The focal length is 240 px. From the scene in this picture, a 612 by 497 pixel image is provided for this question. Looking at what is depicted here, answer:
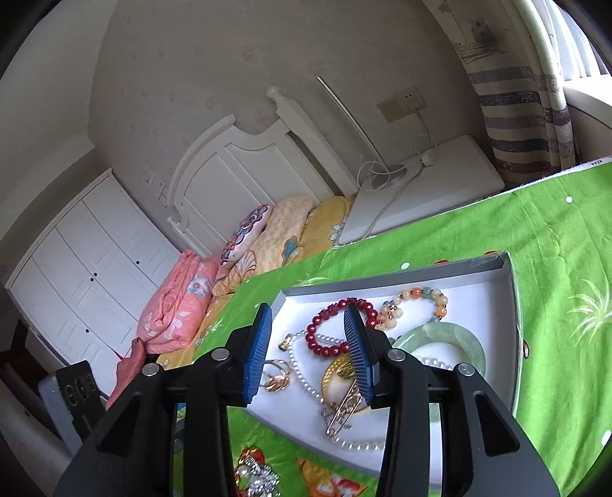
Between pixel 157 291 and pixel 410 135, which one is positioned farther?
pixel 157 291

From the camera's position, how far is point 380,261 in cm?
29.1

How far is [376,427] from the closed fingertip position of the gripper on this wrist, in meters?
0.11

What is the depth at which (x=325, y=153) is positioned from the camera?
0.92 meters

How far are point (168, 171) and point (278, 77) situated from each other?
1107mm

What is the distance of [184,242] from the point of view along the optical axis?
77.67 inches

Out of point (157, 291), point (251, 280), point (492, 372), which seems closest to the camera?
point (492, 372)

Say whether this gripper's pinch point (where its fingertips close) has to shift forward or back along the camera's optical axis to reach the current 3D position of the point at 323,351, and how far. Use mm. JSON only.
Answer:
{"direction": "forward", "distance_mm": 92}

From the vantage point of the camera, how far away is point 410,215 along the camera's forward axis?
580mm

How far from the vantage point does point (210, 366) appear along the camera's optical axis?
0.07 metres

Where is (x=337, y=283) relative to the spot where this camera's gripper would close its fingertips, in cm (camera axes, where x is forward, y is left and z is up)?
(13.9, -3.3, 0.2)

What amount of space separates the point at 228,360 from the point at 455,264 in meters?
0.18

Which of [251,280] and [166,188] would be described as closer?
[251,280]

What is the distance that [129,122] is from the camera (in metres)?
1.19

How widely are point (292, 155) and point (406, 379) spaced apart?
1046mm

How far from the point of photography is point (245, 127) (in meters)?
1.00

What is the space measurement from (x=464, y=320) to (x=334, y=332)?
139 mm

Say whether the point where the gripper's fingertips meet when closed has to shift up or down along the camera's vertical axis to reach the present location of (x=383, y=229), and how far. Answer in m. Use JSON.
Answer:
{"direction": "up", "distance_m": 0.100}

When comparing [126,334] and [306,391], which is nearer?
[306,391]

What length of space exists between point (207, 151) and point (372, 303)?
123.3cm

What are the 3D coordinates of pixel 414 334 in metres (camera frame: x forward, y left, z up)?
(0.159, -0.081, -0.062)

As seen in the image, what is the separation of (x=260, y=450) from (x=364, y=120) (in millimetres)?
992

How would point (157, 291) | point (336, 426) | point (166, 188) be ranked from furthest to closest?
point (166, 188)
point (157, 291)
point (336, 426)

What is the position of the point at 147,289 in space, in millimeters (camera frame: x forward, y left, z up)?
(1874, 1546, -359)

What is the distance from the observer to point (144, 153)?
137.4 centimetres

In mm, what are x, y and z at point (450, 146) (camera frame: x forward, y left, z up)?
(667, -506, 378)

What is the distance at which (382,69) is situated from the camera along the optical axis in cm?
62.7
